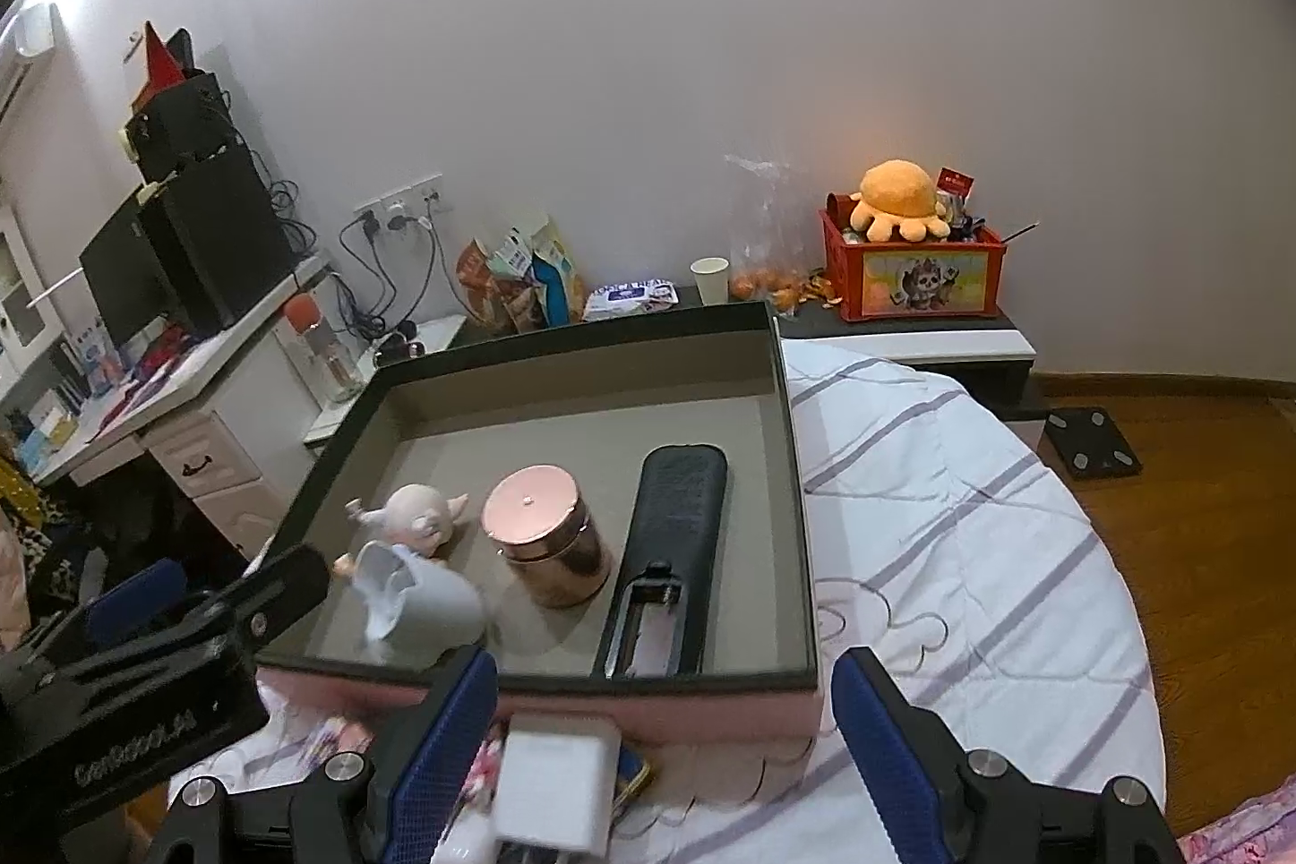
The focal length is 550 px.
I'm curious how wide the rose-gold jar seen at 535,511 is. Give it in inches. 1.5 inches
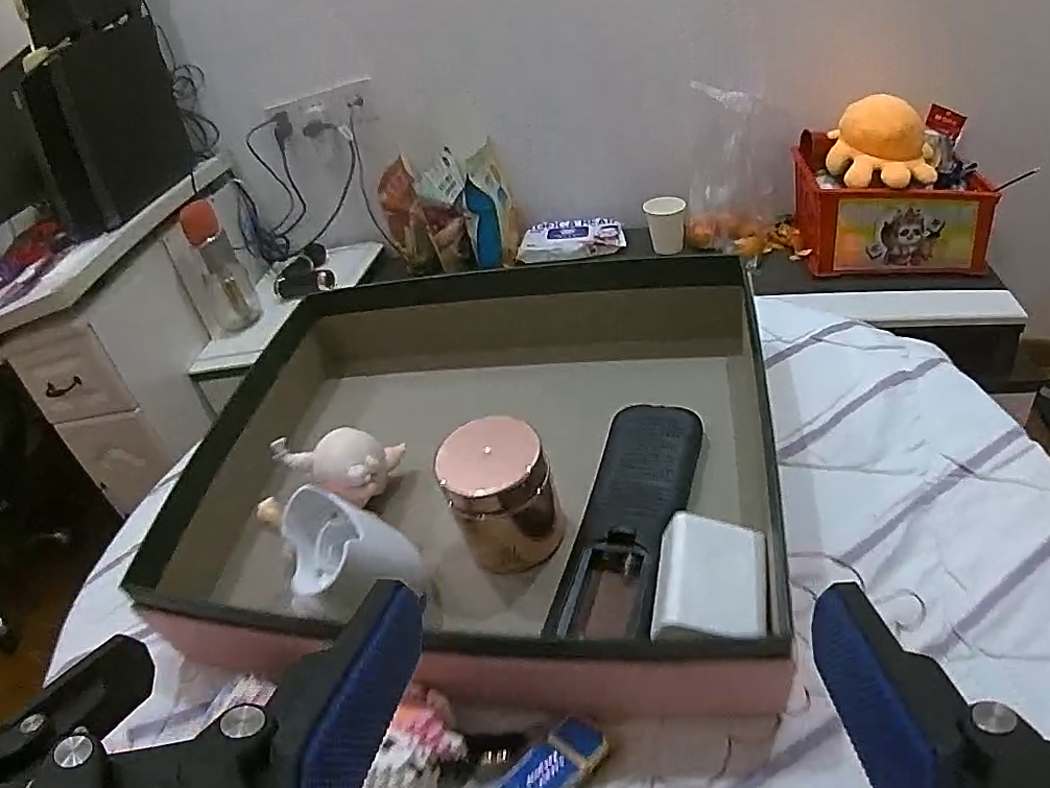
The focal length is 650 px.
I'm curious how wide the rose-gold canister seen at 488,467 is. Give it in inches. 1.6 inches
